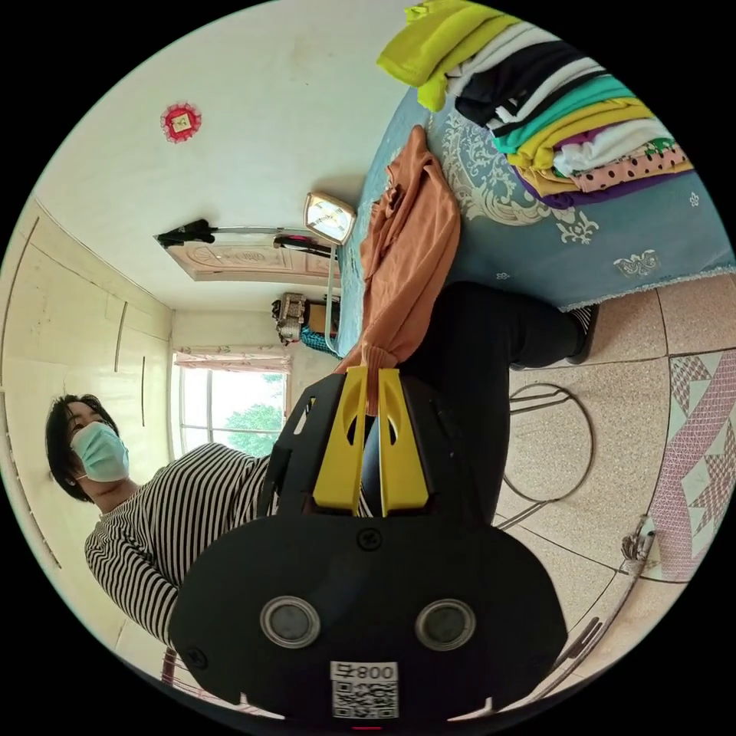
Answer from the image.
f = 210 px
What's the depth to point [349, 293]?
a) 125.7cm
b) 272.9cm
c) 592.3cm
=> a
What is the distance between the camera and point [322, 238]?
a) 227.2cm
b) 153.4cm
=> b
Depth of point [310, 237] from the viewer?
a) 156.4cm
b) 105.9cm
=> a
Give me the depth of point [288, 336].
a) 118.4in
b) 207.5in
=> a
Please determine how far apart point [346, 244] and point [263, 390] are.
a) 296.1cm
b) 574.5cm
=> a
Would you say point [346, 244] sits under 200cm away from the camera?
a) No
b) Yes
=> b
